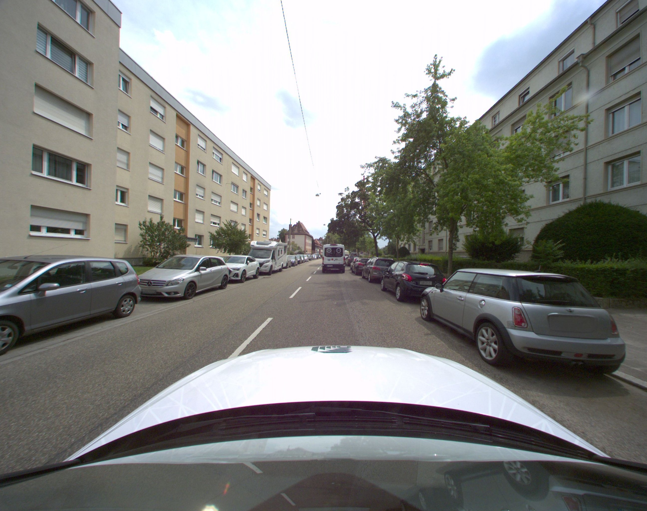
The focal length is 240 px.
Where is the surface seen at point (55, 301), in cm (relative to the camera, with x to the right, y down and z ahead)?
(-509, 88, 451)

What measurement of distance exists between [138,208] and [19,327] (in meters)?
19.2

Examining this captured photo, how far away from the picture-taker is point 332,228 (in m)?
37.9

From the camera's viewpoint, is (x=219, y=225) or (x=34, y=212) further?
(x=219, y=225)

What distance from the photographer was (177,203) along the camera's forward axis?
2443 cm

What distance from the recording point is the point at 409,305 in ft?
25.9

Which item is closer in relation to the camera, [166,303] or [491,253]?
[166,303]

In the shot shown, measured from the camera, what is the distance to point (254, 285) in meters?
12.6

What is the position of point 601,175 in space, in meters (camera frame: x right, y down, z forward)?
(15.76, -4.48, 13.94)

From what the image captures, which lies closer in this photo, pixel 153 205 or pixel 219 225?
pixel 153 205

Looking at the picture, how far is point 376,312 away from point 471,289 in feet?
8.93

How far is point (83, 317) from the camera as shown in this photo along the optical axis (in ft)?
16.6

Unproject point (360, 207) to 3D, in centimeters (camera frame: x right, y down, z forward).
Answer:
(507, -728, 3825)

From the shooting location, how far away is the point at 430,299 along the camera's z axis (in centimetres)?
586

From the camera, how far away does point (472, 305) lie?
163 inches

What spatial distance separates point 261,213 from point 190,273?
40.2 metres

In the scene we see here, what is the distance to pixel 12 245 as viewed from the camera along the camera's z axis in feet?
34.0

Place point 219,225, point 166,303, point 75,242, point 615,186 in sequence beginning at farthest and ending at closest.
point 219,225
point 615,186
point 75,242
point 166,303

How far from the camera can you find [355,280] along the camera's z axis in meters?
15.1

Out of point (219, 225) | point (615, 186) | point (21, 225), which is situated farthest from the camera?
point (219, 225)

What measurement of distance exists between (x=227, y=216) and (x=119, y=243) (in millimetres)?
16739

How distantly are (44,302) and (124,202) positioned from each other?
18.2m

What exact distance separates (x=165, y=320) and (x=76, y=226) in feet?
40.4
